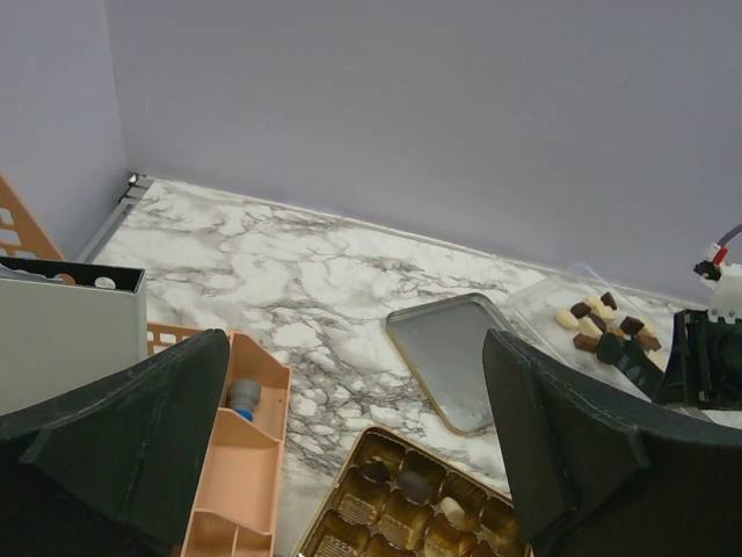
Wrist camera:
gripper advance to level with the peach organizer seen at (235, 504) (centimeters) = 2
left or right the peach organizer seen at (235, 504) = left
